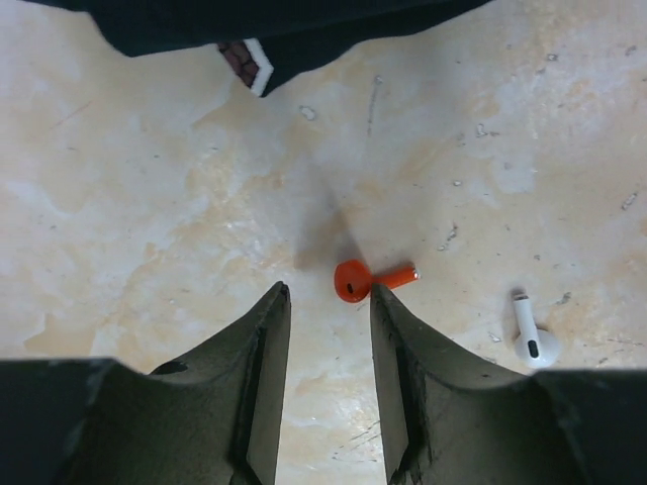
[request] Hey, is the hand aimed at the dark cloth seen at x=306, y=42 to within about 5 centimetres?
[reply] no
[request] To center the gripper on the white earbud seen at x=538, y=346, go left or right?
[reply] right
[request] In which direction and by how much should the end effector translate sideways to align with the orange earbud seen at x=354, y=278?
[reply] 0.9 centimetres right
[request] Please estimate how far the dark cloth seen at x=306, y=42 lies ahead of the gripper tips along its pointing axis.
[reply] 3.4 centimetres
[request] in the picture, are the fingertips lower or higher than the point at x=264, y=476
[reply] higher
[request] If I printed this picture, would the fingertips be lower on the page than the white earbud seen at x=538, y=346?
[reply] no
